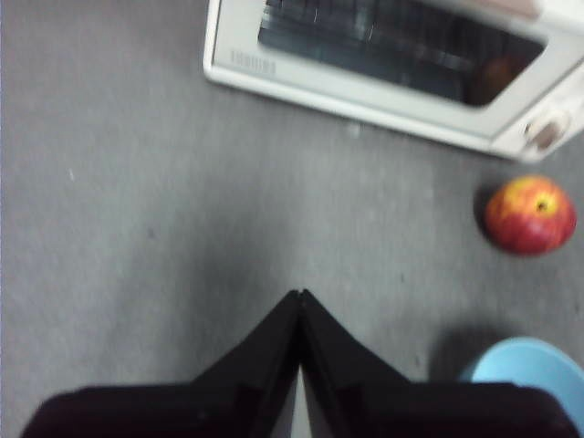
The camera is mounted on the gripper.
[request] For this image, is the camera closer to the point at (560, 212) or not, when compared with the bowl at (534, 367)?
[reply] no
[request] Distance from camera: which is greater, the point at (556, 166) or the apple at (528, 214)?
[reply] I think the point at (556, 166).
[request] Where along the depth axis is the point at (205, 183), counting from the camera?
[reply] Somewhere near 361 millimetres.
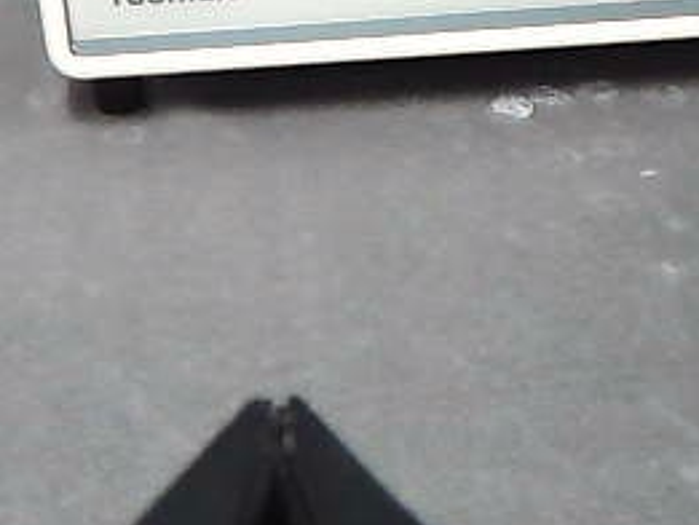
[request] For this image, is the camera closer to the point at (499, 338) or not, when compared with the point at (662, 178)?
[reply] yes
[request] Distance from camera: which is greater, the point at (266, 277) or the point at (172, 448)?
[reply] I think the point at (266, 277).
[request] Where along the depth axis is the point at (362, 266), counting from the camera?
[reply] Somewhere near 359 millimetres.
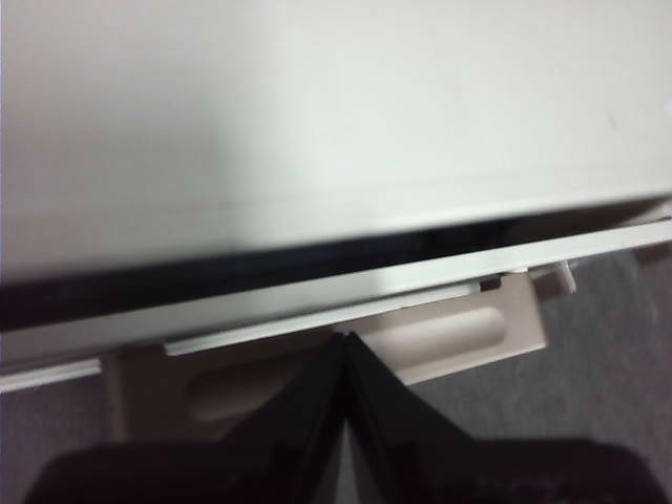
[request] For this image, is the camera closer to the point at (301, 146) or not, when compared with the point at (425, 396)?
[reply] yes
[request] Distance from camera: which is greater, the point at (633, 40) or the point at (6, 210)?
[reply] I think the point at (633, 40).
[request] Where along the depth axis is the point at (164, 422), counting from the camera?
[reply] Somewhere near 147 millimetres.
